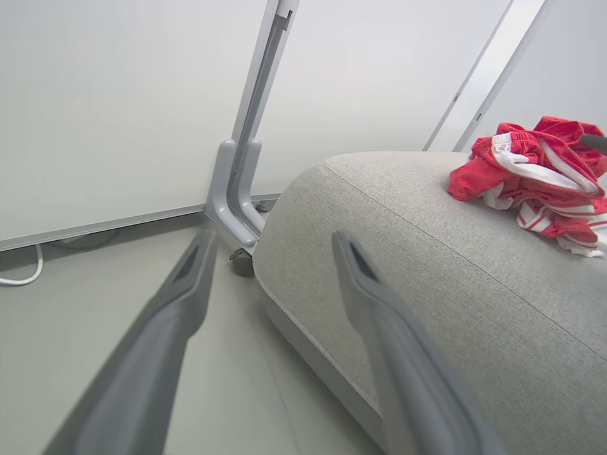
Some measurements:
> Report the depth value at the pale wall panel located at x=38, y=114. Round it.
0.37m.
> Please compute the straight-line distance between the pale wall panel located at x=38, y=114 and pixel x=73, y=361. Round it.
0.34m.
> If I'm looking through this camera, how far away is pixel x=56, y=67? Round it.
0.36m.
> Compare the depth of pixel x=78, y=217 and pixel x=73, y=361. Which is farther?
Pixel x=78, y=217.
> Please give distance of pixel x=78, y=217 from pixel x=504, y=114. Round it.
1.47m.
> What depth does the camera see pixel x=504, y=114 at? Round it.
1.25m.
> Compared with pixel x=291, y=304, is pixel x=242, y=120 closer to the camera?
No.
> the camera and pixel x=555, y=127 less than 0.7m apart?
Yes.
